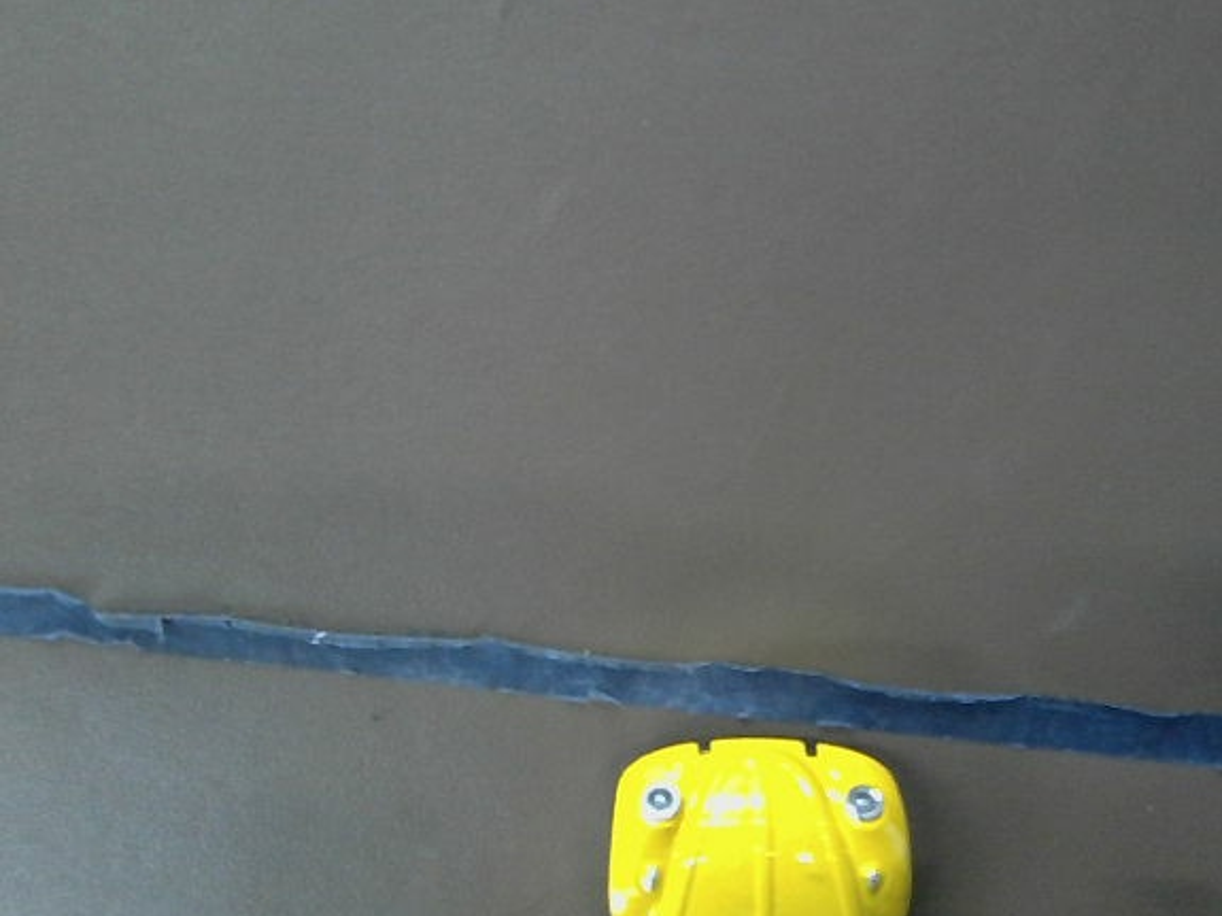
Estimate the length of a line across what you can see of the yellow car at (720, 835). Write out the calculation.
Actual span ≈ 4.6 cm
Endpoints: (613, 835), (908, 835)
Span in the image = 908 - 613 = 295 px
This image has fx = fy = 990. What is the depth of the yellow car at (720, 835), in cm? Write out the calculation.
Distance = focal length · actual span / span in the image = 990 · 4.6 / 295 = 15.4 cm
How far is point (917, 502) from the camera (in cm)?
16.3
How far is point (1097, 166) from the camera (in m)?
0.152
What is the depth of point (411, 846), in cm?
17.5
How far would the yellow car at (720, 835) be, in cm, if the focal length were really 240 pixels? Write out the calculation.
Distance = focal length · actual span / span in the image = 240 · 4.6 / 295 = 3.7 cm
